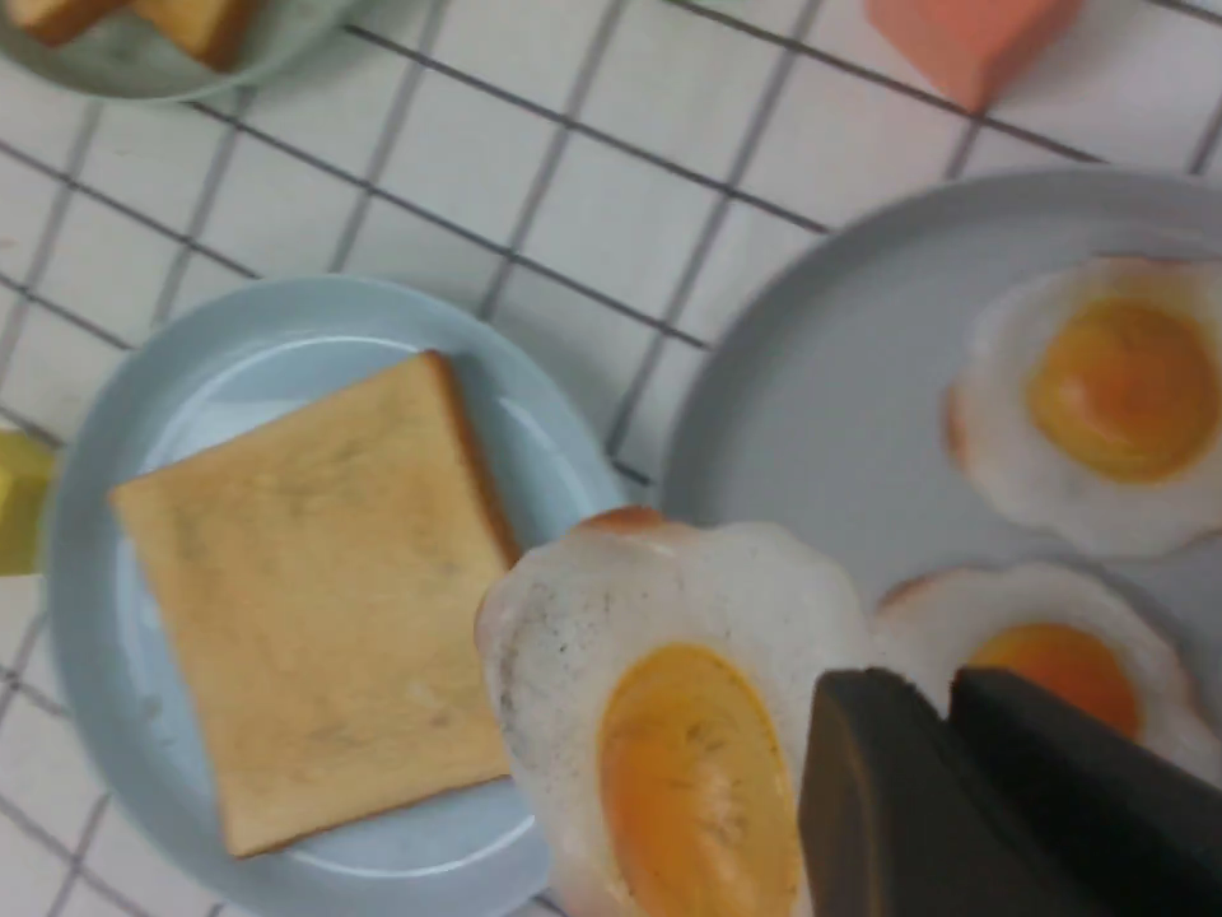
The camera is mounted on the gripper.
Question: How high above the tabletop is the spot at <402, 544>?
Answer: Its height is 2.2 cm.

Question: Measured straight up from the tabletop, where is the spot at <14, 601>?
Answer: It's 0.0 cm up.

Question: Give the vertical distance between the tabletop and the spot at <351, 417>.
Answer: It's 2.0 cm up.

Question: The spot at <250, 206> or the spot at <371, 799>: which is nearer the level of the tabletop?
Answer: The spot at <250, 206> is lower.

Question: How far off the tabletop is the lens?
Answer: The camera is at 31.2 cm.

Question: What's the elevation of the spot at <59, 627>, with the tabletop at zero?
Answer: It's 1.9 cm up.

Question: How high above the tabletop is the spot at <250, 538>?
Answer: Its height is 2.1 cm.

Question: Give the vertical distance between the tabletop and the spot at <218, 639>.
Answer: It's 2.2 cm up.

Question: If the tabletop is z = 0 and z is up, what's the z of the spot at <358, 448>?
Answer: It's 2.0 cm up.

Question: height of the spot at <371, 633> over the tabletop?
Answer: It's 2.2 cm up.

